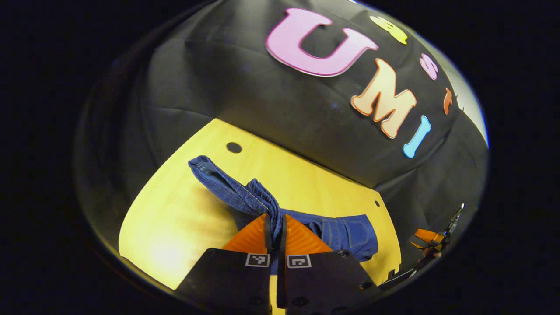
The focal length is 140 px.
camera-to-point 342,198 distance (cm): 50.3
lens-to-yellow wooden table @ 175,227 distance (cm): 17.7
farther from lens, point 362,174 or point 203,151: point 362,174
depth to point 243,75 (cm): 34.7
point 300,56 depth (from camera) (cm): 28.4
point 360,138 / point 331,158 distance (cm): 15.1
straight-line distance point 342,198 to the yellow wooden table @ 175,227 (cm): 55.5
